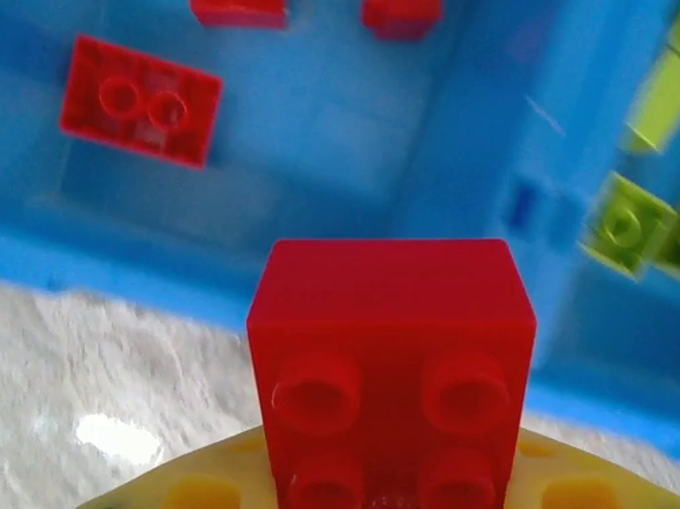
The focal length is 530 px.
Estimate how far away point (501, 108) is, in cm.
12.7
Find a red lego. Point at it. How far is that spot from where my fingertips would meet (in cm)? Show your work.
Where the fingertips would meet: pixel (389, 458), depth ≈ 9.3 cm
Red lego: pixel (392, 345), depth ≈ 5.7 cm
Ahead = object depth - fingertip depth = 5.7 - 9.3 = -3.6 cm
Right of the fingertips ≈ 0.0 cm
Down from the fingertips ≈ -2.6 cm
Total distance = √(ahead² + right² + down²) = √((-3.6)² + 0.0² + (-2.6)²) = 4.4 cm
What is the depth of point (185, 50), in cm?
19.8
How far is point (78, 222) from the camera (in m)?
0.185
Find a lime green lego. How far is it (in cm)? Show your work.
Pixel: (634, 221)
Edges: (607, 263), (646, 192)
Apparent size = √((646 - 607)² + (263 - 192)²) = 81 px
True size ≈ 3.2 cm
Depth = focal length × true size / apparent size = 530 × 3.2 / 81 = 20.9 cm
